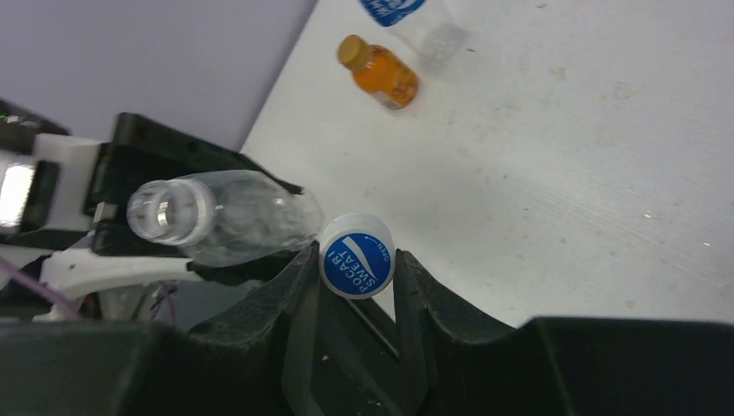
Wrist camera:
Would a student be correct in claiming the camera is closer to the blue-and-white cap at (357, 268) than to the orange-gold cap at (350, 51)?
Answer: Yes.
If you swept your eyes down from the top edge of the picture, which of the blue-and-white cap at (357, 268) or the orange-gold cap at (350, 51) would you come to first?
Answer: The orange-gold cap.
